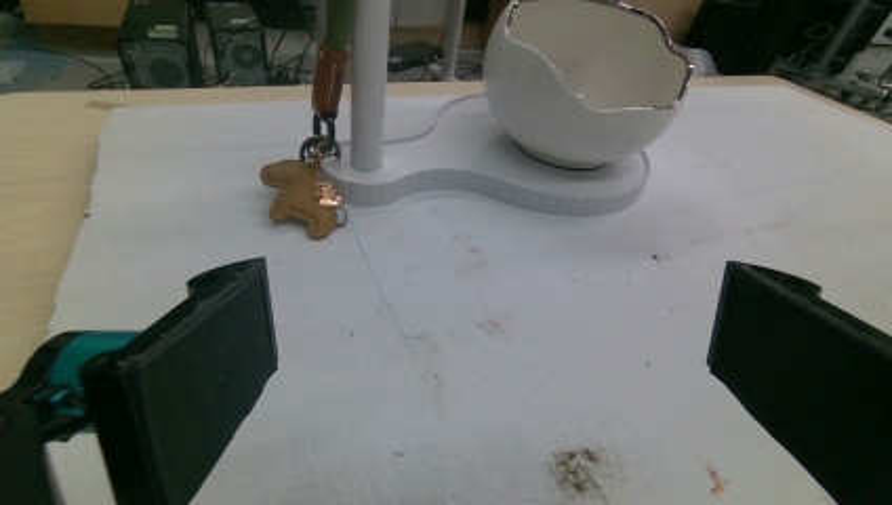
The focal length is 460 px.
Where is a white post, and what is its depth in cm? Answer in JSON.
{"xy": [369, 160], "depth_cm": 28.2}
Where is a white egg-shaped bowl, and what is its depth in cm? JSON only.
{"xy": [585, 68], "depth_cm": 35.5}
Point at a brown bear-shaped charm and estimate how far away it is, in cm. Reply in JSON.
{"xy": [308, 200], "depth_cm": 25.7}
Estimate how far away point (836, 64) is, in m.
3.018
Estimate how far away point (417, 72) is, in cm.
222.3
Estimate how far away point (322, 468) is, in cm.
15.9
